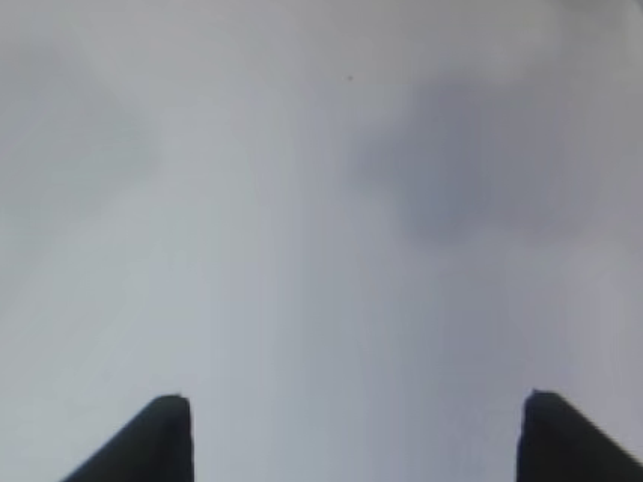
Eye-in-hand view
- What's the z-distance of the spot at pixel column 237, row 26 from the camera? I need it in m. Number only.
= 0.274
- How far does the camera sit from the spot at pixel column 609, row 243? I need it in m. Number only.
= 0.285
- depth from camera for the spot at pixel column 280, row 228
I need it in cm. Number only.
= 27.5
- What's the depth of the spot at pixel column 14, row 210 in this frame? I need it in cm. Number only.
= 26.8
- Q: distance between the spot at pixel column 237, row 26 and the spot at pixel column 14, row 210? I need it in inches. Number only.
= 4.1
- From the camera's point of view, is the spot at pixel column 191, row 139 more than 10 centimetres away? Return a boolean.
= True
